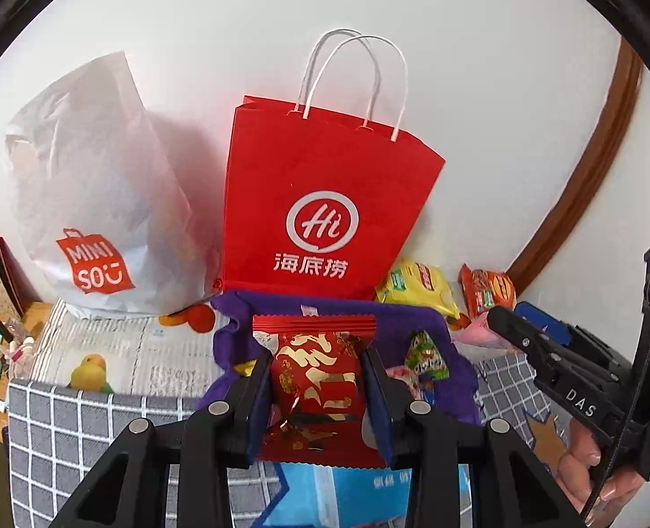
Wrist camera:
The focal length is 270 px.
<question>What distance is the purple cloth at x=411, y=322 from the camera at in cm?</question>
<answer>42.7</answer>
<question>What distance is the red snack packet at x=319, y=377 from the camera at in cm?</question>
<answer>9.3</answer>
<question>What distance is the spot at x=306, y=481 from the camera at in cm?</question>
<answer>21.9</answer>
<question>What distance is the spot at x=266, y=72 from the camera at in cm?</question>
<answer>26.3</answer>
